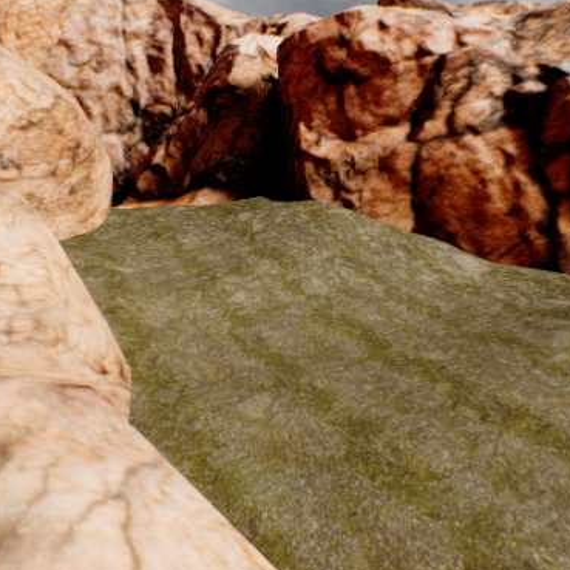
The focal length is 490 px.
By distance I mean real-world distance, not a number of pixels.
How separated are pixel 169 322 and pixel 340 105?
16.5 metres

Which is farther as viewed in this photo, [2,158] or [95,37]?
[95,37]

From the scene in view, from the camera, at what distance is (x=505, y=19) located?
25.8 meters

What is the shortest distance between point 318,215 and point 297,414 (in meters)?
13.5

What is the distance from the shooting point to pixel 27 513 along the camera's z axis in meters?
5.30

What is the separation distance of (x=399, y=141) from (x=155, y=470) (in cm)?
1998

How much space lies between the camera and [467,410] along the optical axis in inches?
453

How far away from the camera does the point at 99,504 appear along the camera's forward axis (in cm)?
595

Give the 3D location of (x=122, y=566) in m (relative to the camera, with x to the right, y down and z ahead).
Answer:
(-1.64, 2.84, 5.49)

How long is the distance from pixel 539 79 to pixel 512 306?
11.0 meters

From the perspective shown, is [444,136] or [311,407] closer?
[311,407]

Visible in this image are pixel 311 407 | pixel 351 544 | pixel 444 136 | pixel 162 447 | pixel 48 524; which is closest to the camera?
pixel 48 524

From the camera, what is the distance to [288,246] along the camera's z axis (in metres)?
21.1

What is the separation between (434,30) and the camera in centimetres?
2428

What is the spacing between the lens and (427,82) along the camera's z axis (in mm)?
23576

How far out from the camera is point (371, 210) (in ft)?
77.3

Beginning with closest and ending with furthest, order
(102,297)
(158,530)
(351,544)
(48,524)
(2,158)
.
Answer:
(48,524)
(158,530)
(351,544)
(102,297)
(2,158)

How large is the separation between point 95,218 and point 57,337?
1492 cm

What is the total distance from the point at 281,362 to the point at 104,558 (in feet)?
28.1

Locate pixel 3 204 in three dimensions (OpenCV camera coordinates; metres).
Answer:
(-6.99, -2.07, 12.50)

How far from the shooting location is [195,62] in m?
45.4

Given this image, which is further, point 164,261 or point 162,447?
point 164,261

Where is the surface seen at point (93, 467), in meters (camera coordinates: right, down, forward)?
(-2.32, 2.18, 6.43)
